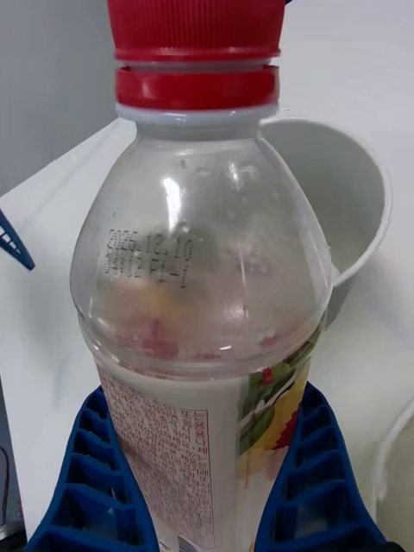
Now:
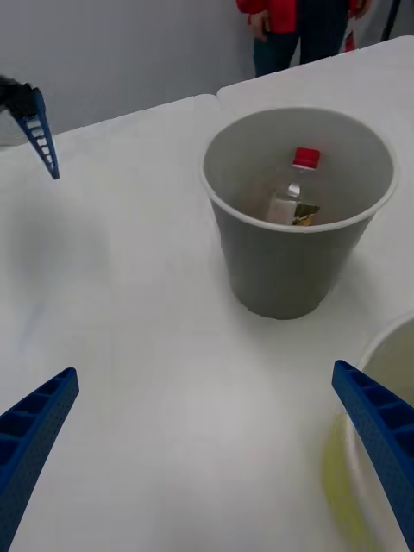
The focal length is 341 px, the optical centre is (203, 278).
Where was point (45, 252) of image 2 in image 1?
[55, 308]
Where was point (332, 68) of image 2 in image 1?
[306, 10]
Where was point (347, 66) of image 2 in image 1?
[323, 2]
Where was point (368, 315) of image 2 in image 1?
[394, 313]
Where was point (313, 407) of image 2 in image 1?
[350, 427]
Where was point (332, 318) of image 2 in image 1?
[355, 324]
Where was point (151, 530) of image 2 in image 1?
out of view
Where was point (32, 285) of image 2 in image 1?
[51, 346]
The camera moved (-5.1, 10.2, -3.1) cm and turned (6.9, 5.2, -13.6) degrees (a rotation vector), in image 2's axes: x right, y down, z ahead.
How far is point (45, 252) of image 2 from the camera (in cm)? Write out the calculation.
Match in image 1: (55, 308)
Lens distortion: small
Without the rotation = (55, 308) rotated by (-6.9, -5.2, 13.6) degrees = (7, 310)
Disparity in y = 310 - 252 = 58 px
Pixels from centre = 310 - 278 = 32 px
Depth = (focal length * move down - pixels from centre * move ahead) / disparity = (341 * 10.2 - 32 * (-3.1)) / 58 = (3478.2 - (-99.2)) / 58 = 3577.4 / 58 = 61.7 cm
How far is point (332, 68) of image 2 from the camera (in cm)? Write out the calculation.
Match in image 1: (306, 10)
Lens distortion: too large to triangulate
Depth: about 87.1 cm
